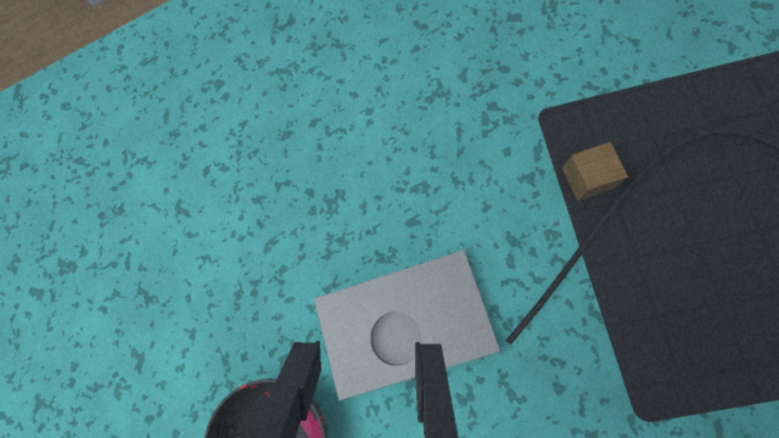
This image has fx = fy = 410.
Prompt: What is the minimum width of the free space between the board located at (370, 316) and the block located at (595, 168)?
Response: 11.1cm

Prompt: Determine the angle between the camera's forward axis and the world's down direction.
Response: 16°

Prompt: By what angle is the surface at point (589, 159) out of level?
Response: 0°

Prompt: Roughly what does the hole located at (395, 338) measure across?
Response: 4.4cm

